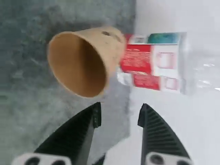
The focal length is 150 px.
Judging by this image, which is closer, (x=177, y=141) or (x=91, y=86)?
(x=177, y=141)

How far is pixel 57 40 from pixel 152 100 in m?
0.251

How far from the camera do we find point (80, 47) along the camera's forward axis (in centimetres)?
20.5

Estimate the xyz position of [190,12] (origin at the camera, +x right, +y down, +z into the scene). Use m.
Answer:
(0.152, -0.139, 0.306)

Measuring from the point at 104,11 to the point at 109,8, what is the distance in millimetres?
18

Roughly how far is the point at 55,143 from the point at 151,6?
34.2 centimetres

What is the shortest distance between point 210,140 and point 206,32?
210mm

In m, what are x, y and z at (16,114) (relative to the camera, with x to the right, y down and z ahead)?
(-0.094, 0.031, 0.151)

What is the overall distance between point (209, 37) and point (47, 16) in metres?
0.278

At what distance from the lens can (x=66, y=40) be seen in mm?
182

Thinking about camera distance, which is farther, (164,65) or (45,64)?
(164,65)

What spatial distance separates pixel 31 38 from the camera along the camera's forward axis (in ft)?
0.507

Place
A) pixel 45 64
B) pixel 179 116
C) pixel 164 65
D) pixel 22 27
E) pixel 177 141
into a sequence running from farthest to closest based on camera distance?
pixel 179 116 > pixel 164 65 > pixel 45 64 > pixel 22 27 > pixel 177 141

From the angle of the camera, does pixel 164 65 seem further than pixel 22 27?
Yes

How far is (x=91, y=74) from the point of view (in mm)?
207

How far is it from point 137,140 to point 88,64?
0.255 meters

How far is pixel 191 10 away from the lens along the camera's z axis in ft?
1.003

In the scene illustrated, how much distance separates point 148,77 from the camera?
262mm

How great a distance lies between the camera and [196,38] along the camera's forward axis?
0.301 meters

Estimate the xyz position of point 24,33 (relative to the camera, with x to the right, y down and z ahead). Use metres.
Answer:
(-0.085, -0.047, 0.148)

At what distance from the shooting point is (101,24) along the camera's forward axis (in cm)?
24.8

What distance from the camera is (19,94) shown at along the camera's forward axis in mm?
151

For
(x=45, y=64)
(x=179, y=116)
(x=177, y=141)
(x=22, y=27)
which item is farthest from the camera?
(x=179, y=116)
